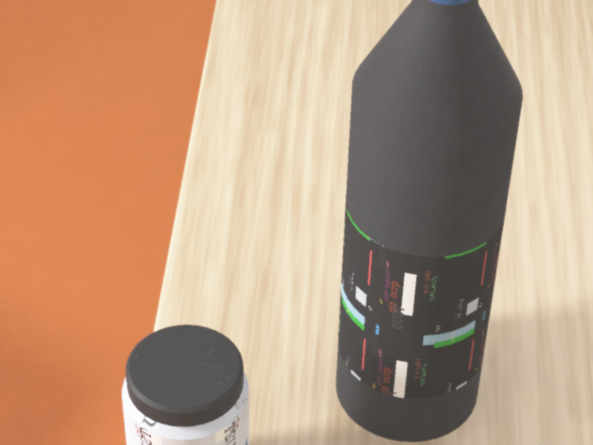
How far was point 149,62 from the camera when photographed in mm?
2522

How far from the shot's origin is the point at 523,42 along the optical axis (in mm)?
1199

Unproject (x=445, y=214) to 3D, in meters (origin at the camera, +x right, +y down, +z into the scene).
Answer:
(0.077, -0.004, 0.777)

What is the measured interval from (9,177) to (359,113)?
1.610 metres

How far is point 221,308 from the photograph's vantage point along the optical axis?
38.60 inches

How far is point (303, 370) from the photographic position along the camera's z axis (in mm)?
943

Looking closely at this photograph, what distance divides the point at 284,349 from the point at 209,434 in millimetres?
174

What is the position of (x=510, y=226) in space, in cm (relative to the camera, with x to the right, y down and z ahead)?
(14.8, 0.3, 104.2)

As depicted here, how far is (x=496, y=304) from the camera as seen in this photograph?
98.7cm

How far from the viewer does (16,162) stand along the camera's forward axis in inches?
91.76

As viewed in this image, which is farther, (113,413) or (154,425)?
(113,413)

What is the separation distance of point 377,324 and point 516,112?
15.4 cm

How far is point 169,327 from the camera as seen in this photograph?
32.16 inches

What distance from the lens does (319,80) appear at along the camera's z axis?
1.159m

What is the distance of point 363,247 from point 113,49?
5.879ft

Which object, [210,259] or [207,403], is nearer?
[207,403]

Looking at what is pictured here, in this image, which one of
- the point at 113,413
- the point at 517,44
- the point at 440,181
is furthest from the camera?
the point at 113,413

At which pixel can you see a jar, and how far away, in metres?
(185, 389), 0.785 metres
